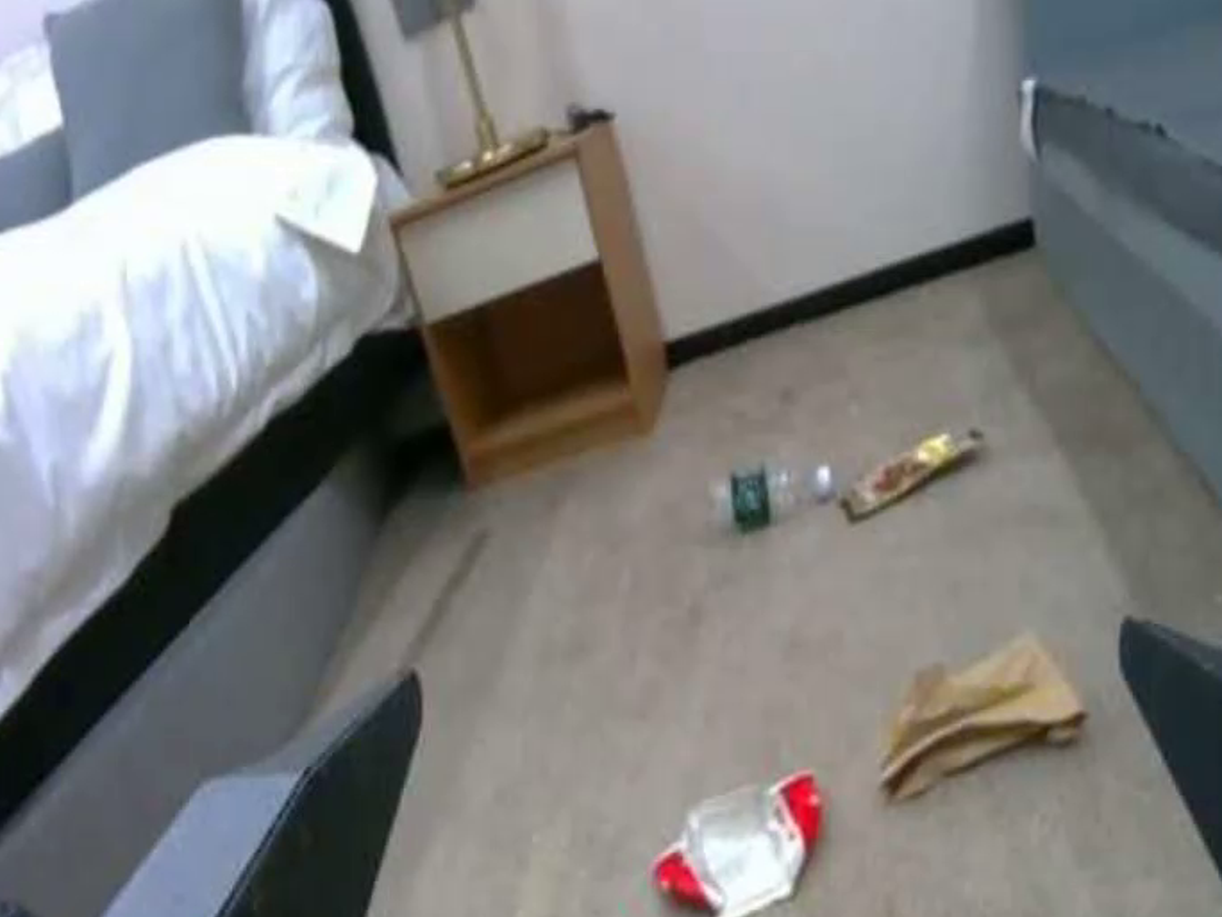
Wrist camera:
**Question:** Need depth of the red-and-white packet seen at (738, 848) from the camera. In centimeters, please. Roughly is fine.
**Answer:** 77 centimeters

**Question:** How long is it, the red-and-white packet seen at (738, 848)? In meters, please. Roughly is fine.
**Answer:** 0.16 meters

